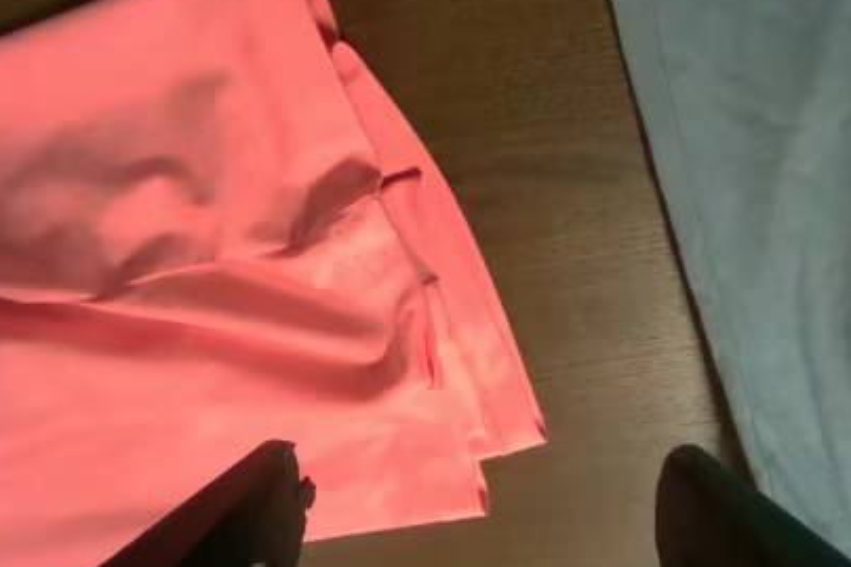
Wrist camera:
Estimate how far from the lens the pink cloth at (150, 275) is. Round it. Reply in plain English.
Roughly 25 centimeters.

The pink cloth - right of the hand or not?
Nope.

